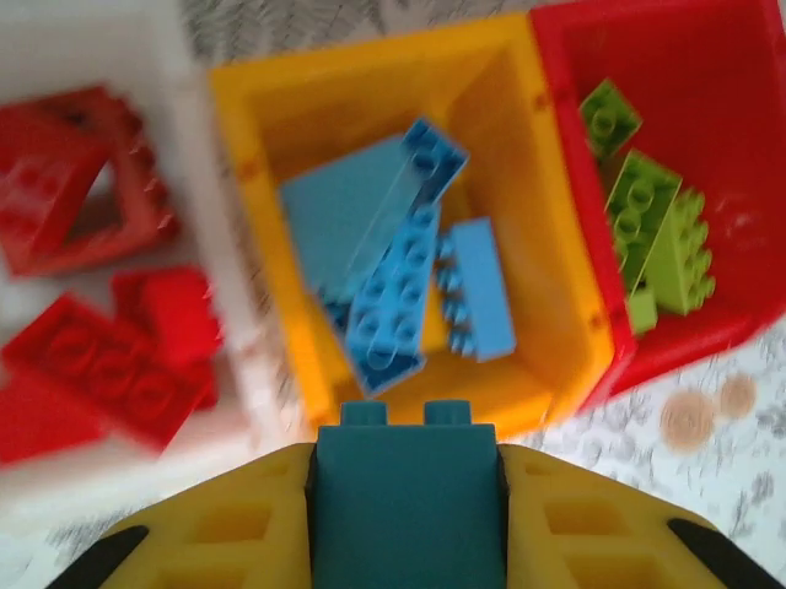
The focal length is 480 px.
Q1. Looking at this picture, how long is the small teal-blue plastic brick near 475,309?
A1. 6.4 cm

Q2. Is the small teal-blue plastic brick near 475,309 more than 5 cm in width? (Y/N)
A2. N

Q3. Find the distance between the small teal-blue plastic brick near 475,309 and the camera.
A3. 22.2 cm

